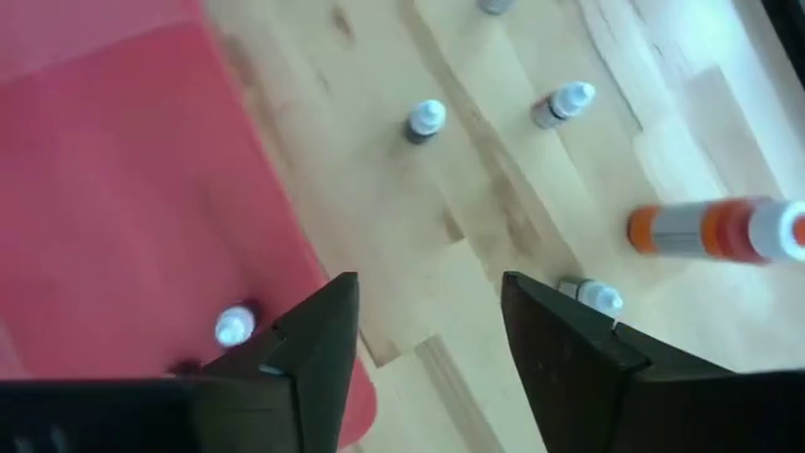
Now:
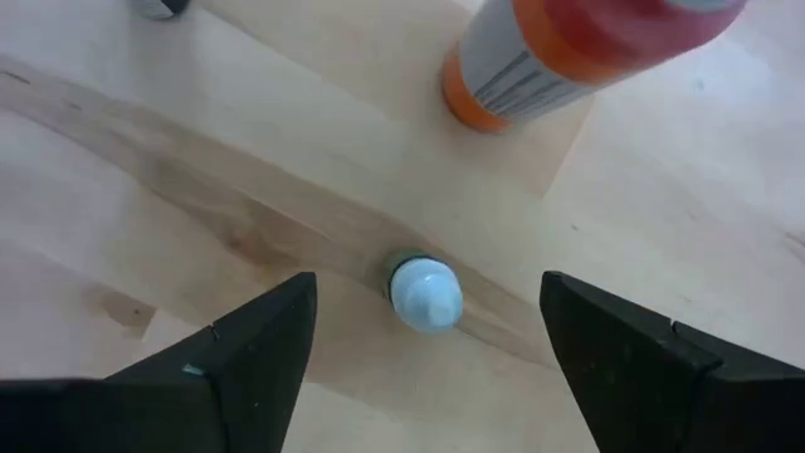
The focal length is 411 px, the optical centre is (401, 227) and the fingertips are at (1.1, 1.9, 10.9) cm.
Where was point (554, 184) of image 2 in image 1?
[651, 290]
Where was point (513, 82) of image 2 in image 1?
[678, 239]
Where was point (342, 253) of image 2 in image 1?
[550, 264]
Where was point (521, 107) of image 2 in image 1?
[668, 249]
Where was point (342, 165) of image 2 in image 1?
[572, 227]
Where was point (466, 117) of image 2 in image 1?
[634, 239]
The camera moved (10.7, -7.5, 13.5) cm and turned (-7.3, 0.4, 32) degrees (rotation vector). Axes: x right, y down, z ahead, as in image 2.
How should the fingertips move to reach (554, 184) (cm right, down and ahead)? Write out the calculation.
Match in image 1: (651, 290)
Lens distortion: small
Without the rotation = (651, 290) rotated by (7.3, -0.4, -32) degrees = (631, 98)
Disparity in y = 98 - 184 = -86 px
Pixels from centre = 98 - 227 = -129 px
Depth = (focal length * move down - pixels from centre * move ahead) / disparity = (411 * (-7.5) - (-129) * 13.5) / (-86) = (-3082.5 - (-1741.5)) / (-86) = -1341 / (-86) = 15.6 cm
Right of the camera = (x - centre x) * depth / focal length = (554 - 401) * 15.6 / 411 = 5.8 cm
Down from the camera = (y - centre y) * depth / focal length = (184 - 227) * 15.6 / 411 = -1.6 cm
From the fingertips = (right, down, depth) - fingertips = (5.8, -1.6, 15.6) - (1.1, 1.9, 10.9) = (4.7, -3.5, 4.7) cm
Between the fingers? no
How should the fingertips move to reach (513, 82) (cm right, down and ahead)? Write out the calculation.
Match in image 1: (678, 239)
Lens distortion: too large to triangulate
Estimated depth ≈ 9.8 cm
Right of the camera = (x - centre x) * depth / focal length = (513 - 401) * 9.8 / 411 = 2.7 cm
Down from the camera = (y - centre y) * depth / focal length = (82 - 227) * 9.8 / 411 = -3.5 cm
From the fingertips = (right, down, depth) - fingertips = (2.7, -3.5, 9.8) - (1.1, 1.9, 10.9) = (1.6, -5.4, -1.1) cm
Between the fingers? no
